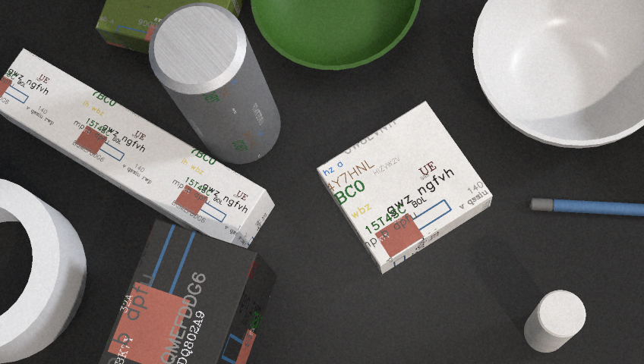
How far into the scene is the cylinder at (554, 321), counting from the camera in inches? Leave out the unit.
20.1

How long would a straight line from the cylinder at (554, 321) to point (13, 348) be in inches? Leave out the unit.
12.5

How far does the box at (132, 152) lie from the point of view of this shot in inches? Leave out the unit.
23.7

Work out which of point (198, 83) and point (339, 120) is closer to the camera.
point (198, 83)

Measure how far the box at (132, 152) and the bowl at (563, 67) are from each other. Answer in inches. Leave out the unit.
11.0

What distance separates the bowl at (563, 67) from the camera in inches? Leave out the unit.
24.6

Tell me the distance between the camera and point (479, 27). Answer in inches. Leave out the unit.
23.3

Please tell me the depth of point (528, 84) as seen from the camera. Answer in inches. Leave out the unit.
24.6

